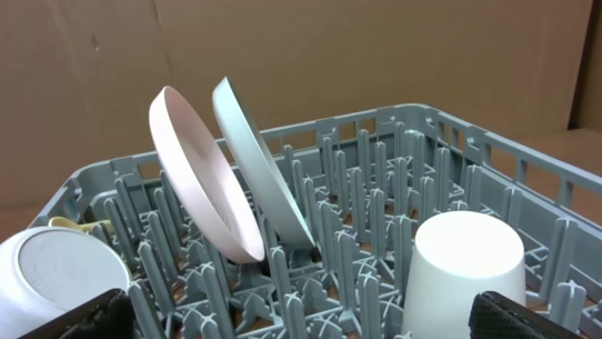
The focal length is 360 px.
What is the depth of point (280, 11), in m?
0.535
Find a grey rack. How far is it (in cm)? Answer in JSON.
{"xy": [427, 182], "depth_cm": 34.8}
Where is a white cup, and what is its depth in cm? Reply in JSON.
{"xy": [468, 250], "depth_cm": 19.8}
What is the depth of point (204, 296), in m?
0.361
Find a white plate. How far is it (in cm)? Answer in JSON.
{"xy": [249, 149], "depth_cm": 26.8}
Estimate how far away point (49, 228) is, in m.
0.276
